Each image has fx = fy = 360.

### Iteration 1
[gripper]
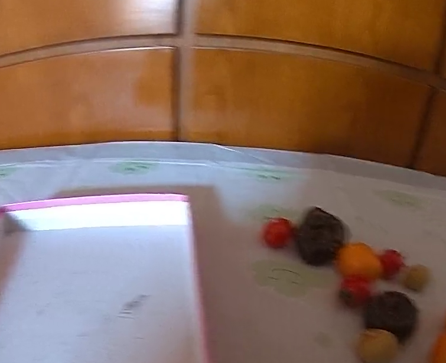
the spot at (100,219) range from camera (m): 0.326
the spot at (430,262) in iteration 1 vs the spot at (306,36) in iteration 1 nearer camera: spot at (430,262) in iteration 1

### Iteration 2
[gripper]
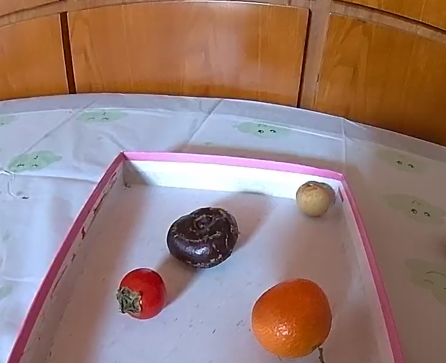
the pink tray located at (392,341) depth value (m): 0.156
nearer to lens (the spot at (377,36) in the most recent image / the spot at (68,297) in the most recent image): spot at (68,297) in the most recent image

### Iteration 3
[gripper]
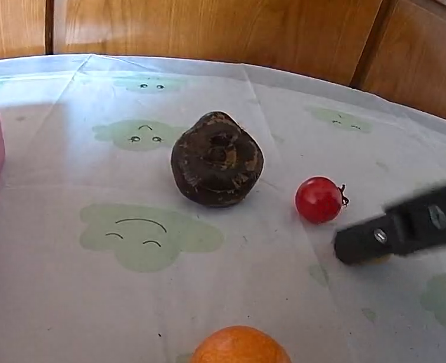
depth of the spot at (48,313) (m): 0.120
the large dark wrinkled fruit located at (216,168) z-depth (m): 0.184
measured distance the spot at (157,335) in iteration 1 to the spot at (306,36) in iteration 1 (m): 0.443

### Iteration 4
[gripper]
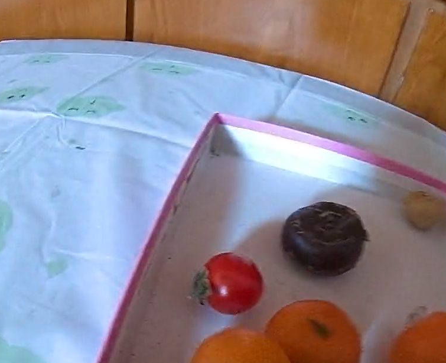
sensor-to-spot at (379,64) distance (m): 0.430
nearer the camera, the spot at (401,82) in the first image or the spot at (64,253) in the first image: spot at (64,253) in the first image
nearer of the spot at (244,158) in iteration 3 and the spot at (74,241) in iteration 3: spot at (74,241) in iteration 3

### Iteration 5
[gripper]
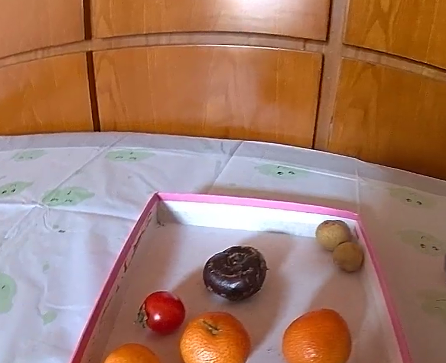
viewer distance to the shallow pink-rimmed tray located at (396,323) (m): 0.197

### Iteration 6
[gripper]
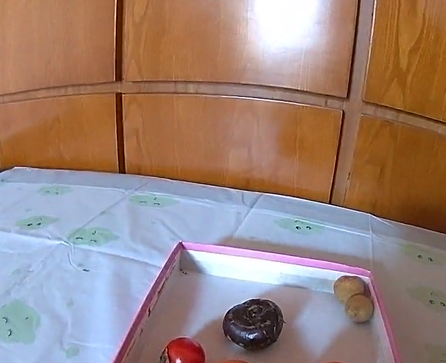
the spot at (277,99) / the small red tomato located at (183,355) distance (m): 0.417
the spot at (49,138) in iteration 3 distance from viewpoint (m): 0.222
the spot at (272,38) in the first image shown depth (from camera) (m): 0.493
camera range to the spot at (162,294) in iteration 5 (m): 0.216
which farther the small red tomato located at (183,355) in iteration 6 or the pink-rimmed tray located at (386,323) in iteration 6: pink-rimmed tray
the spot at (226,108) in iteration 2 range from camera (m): 0.475
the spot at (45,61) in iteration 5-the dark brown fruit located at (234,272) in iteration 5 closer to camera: dark brown fruit located at (234,272) in iteration 5
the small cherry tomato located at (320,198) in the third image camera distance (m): 0.188
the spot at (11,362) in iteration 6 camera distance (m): 0.220
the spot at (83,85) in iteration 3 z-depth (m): 0.298
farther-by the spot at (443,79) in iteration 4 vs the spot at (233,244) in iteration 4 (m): 0.212
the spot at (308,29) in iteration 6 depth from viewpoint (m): 0.487
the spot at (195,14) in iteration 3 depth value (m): 0.392
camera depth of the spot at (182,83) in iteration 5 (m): 0.554
